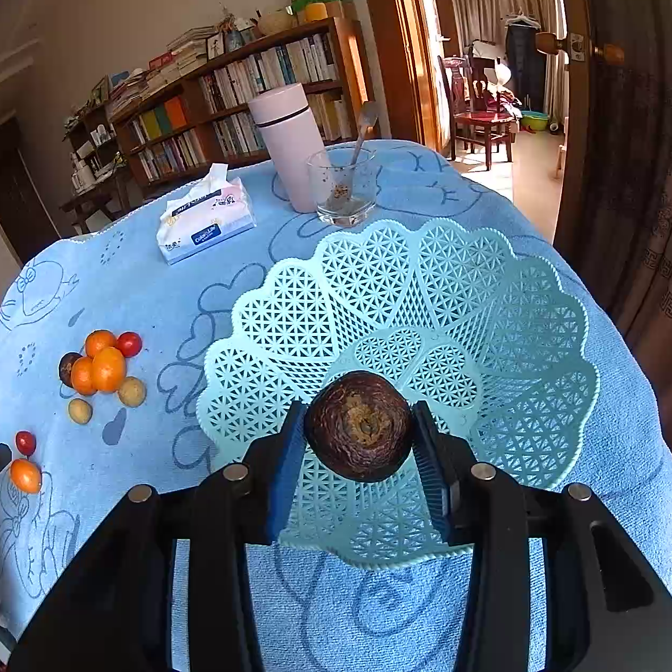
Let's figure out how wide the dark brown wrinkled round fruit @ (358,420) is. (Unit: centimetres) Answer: 4.0 cm
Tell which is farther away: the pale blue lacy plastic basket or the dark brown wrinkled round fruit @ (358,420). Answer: the pale blue lacy plastic basket
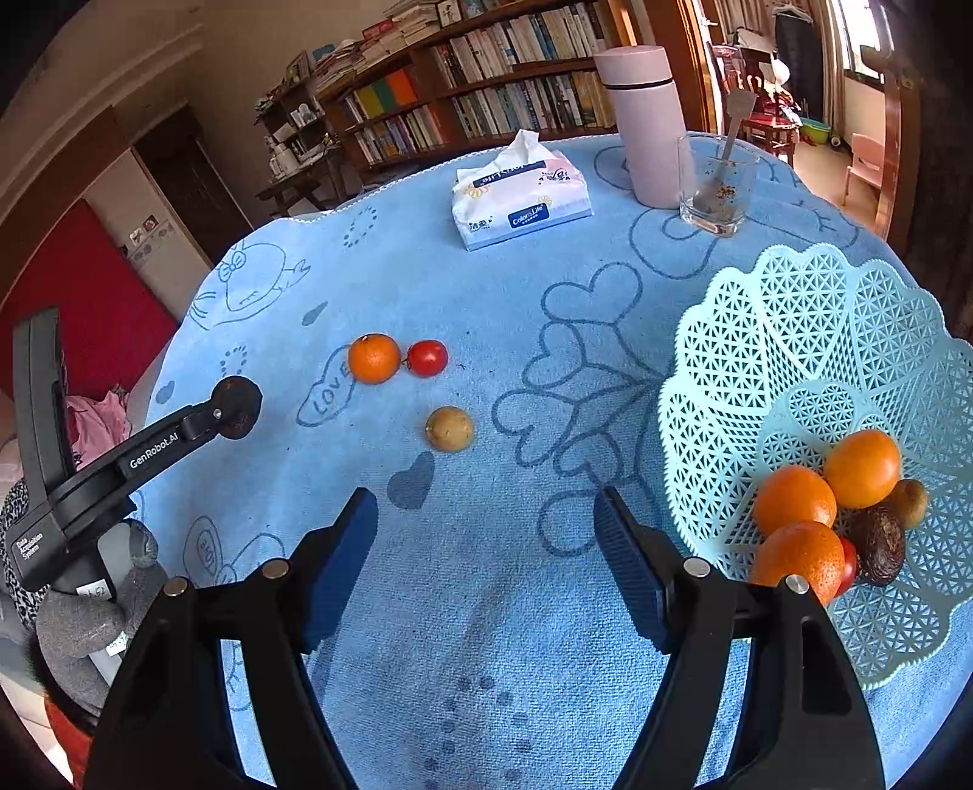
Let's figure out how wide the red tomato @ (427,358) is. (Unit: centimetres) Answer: 2.9 cm
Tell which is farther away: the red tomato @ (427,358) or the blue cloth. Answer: the red tomato
